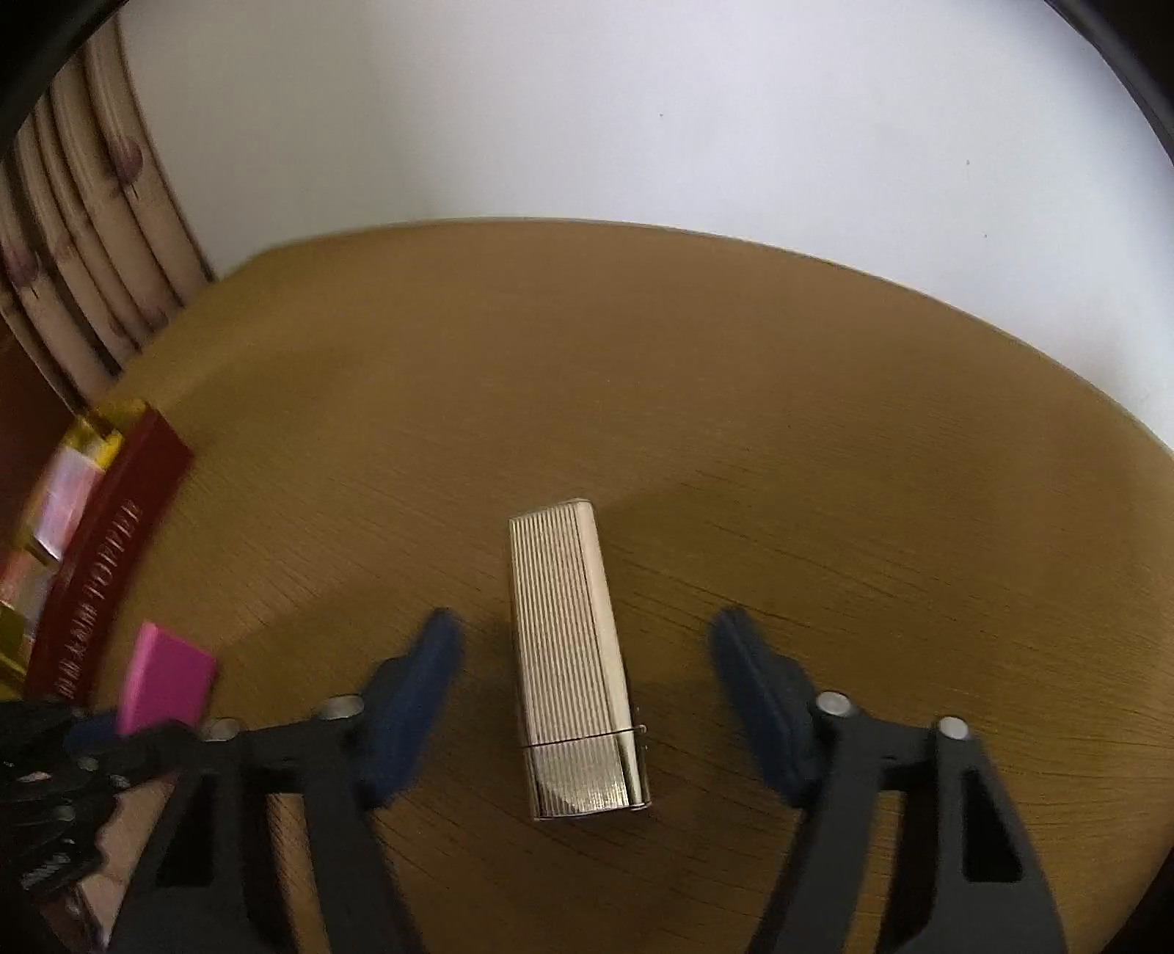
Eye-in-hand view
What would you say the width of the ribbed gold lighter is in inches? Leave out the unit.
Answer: 1.0
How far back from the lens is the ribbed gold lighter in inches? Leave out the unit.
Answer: 4.2
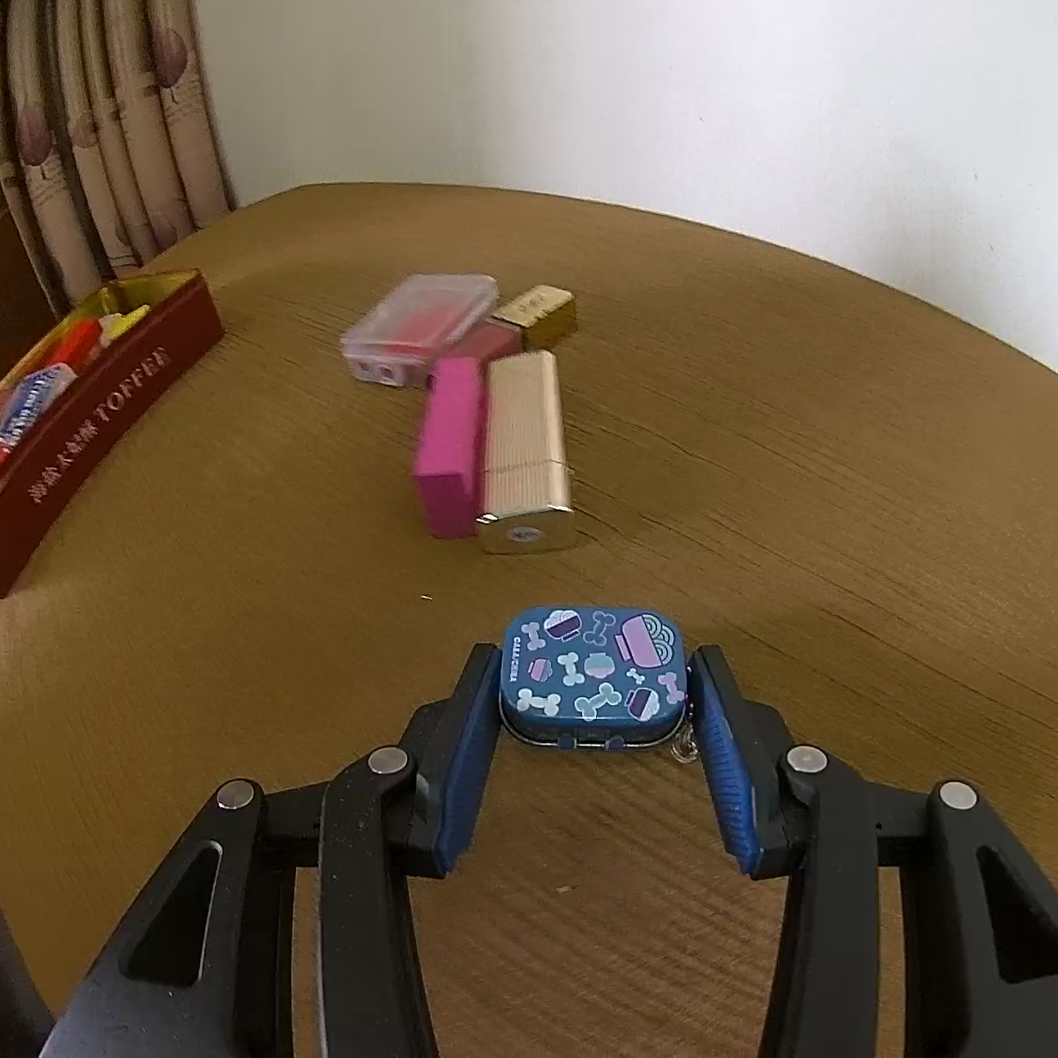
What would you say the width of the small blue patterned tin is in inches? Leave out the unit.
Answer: 1.5
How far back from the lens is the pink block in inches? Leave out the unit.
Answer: 6.1
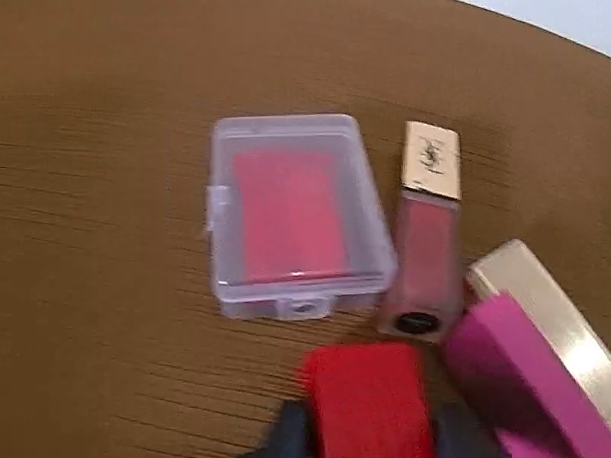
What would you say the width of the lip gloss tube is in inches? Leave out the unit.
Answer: 1.0
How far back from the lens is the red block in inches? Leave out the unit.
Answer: 4.3
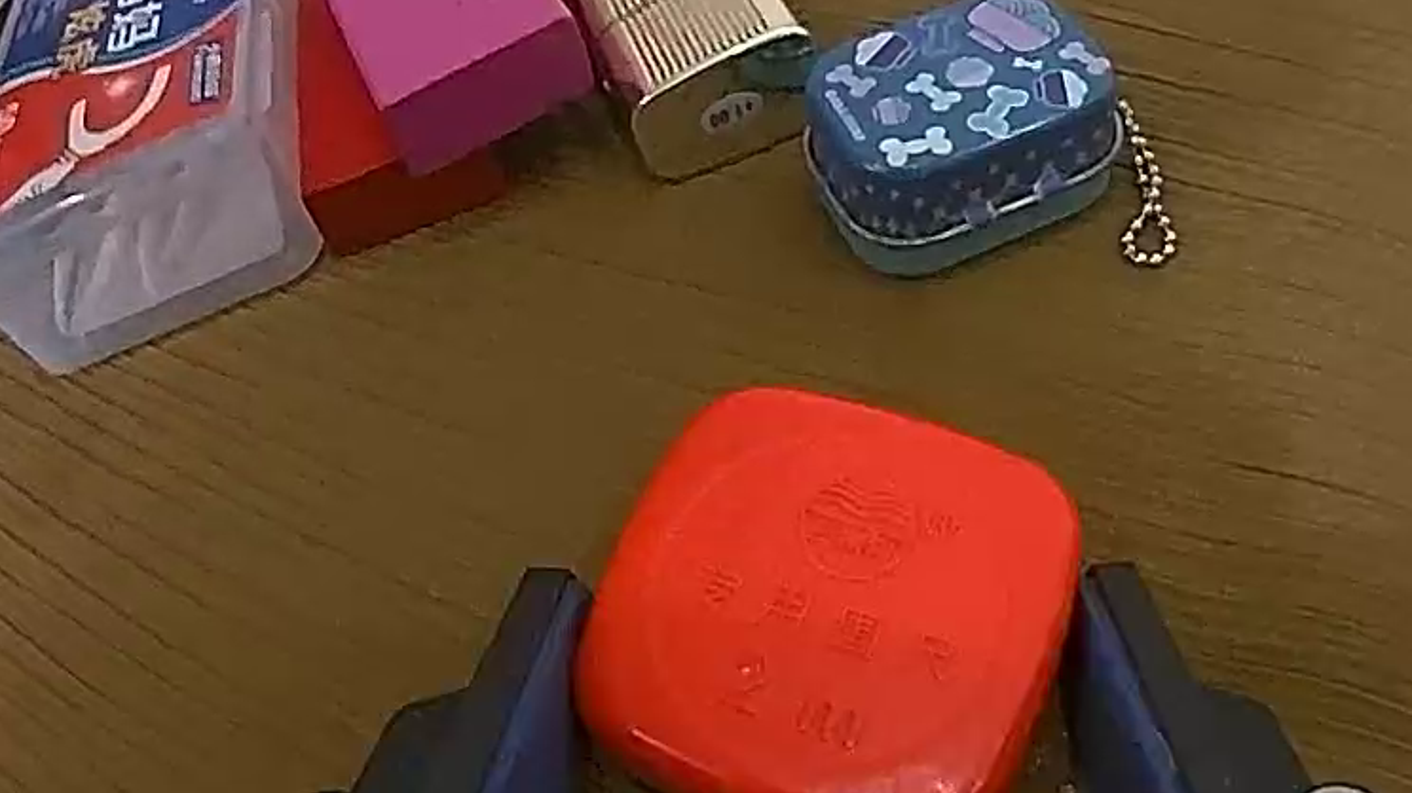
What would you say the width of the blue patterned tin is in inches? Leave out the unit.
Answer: 1.6
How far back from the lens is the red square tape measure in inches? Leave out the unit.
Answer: 4.4
